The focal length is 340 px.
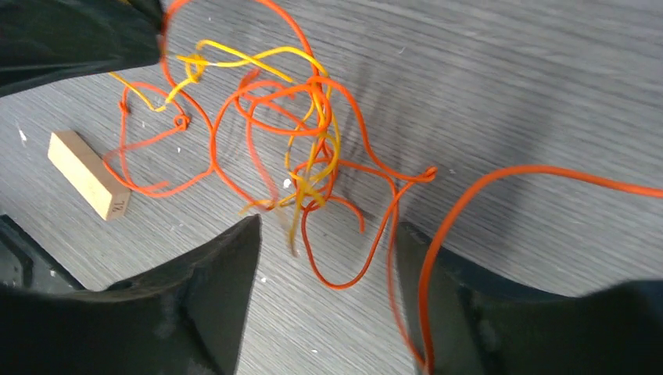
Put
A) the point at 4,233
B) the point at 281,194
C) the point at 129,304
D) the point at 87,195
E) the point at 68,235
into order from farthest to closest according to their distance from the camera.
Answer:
the point at 4,233
the point at 68,235
the point at 87,195
the point at 281,194
the point at 129,304

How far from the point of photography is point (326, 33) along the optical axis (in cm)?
15.0

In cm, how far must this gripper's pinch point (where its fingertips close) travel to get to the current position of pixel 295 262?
4.6

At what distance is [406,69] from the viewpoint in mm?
138

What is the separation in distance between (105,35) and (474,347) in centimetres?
12.5

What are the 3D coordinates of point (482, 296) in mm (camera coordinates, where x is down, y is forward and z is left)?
(21, 67, -30)

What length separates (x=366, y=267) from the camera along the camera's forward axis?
6.48 inches

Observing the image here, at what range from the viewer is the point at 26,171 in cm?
30.4

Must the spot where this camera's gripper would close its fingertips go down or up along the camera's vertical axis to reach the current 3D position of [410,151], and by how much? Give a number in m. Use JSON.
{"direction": "up", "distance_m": 0.033}

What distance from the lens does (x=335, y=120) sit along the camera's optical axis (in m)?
0.156

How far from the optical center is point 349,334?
7.01 inches

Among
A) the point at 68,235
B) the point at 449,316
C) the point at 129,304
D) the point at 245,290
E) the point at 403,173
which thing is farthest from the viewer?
the point at 68,235

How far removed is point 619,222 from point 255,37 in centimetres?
17.1

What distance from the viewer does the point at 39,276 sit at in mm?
330

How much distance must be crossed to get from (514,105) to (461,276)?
0.074m

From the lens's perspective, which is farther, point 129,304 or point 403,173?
point 403,173

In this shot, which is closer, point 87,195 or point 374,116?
point 374,116

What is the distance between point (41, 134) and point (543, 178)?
1.176 feet

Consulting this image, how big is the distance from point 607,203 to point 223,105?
0.178m

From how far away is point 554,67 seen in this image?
116mm

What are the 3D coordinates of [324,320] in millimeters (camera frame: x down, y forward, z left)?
(72, 184, 5)

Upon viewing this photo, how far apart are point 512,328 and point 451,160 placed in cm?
9.3

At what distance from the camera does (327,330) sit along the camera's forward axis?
18.4 centimetres

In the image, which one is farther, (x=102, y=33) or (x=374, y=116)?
(x=374, y=116)

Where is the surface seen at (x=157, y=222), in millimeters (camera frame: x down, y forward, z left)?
(23, 232, 121)

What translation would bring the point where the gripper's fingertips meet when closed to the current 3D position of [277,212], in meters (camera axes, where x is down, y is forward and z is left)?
(-0.004, 0.034, 0.027)

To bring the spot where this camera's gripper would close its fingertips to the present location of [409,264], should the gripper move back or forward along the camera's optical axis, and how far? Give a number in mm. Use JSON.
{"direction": "back", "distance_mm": 28}
